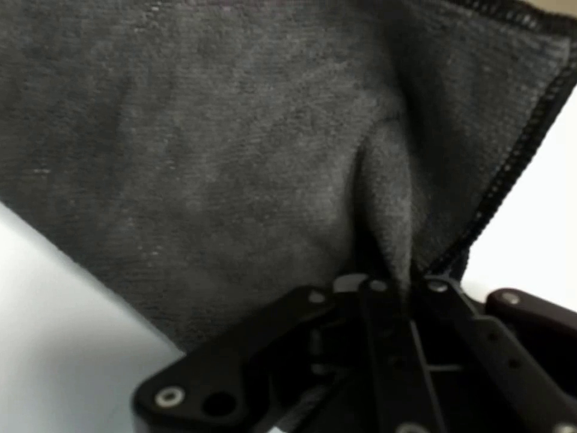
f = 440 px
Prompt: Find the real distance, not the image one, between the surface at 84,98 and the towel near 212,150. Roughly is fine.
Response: approximately 5 centimetres

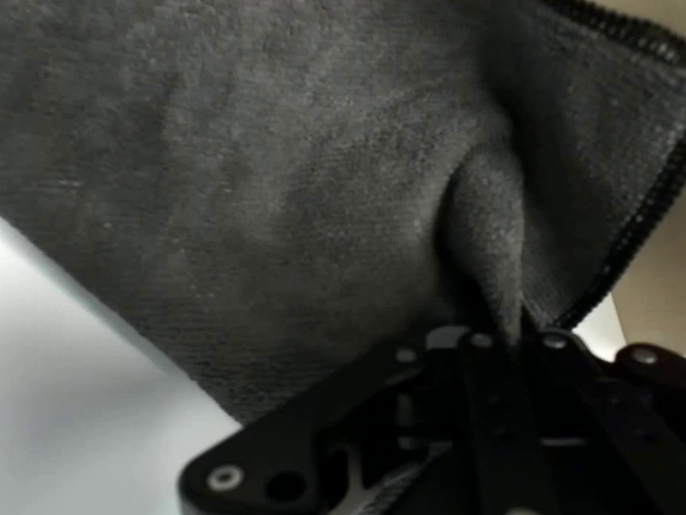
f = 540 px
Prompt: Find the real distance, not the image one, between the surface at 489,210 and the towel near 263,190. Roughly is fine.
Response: approximately 7 centimetres

